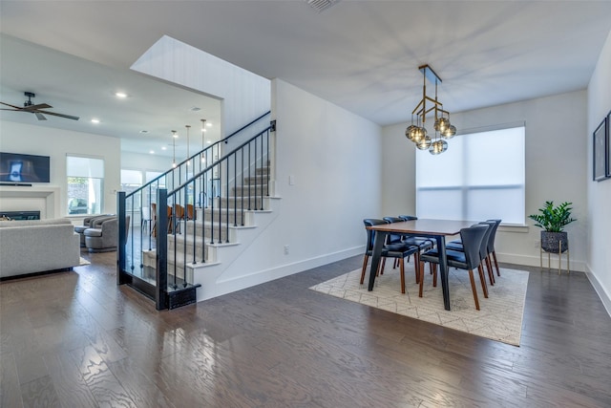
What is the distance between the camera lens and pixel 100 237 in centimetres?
563

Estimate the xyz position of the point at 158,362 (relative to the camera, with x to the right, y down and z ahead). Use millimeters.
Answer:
(-965, 1044, 1840)

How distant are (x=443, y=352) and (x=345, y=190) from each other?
11.3ft

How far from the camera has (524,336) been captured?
2.18 metres

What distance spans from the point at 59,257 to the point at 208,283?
9.12 feet

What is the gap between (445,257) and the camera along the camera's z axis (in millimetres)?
2844

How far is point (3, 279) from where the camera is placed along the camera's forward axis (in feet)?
12.4

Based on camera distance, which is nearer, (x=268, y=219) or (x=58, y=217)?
(x=268, y=219)

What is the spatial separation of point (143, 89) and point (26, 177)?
15.3 ft

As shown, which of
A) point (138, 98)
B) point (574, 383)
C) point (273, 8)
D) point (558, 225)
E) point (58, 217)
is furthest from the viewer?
point (58, 217)

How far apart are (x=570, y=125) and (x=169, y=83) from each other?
5.90 meters

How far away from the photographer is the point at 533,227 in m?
4.56

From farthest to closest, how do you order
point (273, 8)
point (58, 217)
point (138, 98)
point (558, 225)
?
point (58, 217) > point (138, 98) > point (558, 225) > point (273, 8)

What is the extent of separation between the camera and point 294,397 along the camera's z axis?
5.00ft

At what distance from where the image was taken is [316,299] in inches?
119

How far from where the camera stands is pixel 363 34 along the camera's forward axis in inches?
108

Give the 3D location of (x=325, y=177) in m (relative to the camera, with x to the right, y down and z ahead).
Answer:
(0.33, -0.45, 4.66)

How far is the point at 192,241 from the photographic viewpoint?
11.5 feet

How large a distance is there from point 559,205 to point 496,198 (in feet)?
2.72

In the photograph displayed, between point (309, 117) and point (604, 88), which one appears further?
point (309, 117)

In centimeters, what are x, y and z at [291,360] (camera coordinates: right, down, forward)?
(-9, 105, 187)

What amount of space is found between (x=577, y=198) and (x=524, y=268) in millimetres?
1286

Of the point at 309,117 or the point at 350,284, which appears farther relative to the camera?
the point at 309,117
